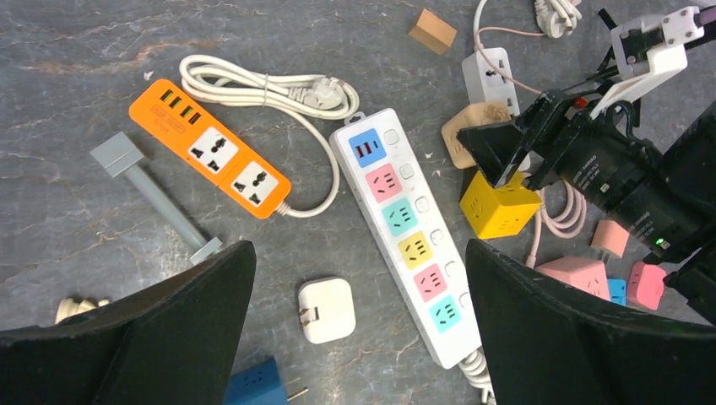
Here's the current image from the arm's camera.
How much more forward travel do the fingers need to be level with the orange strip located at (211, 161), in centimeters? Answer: 17 centimeters
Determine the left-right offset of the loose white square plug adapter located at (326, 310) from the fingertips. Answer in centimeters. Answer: left 4 centimeters
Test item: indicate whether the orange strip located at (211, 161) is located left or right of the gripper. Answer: left
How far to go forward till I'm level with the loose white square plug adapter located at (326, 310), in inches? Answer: 3 inches
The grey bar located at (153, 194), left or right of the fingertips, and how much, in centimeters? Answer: left 19 centimeters
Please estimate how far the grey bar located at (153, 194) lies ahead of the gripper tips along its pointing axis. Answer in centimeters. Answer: 14 centimeters
